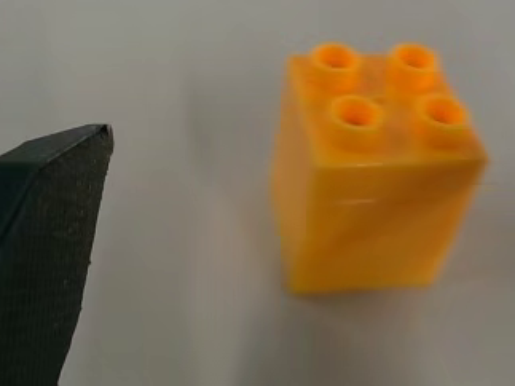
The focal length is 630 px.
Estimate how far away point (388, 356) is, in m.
0.120
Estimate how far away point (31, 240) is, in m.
0.070
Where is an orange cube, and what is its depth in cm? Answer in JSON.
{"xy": [378, 152], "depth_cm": 11.8}
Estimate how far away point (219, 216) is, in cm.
14.1
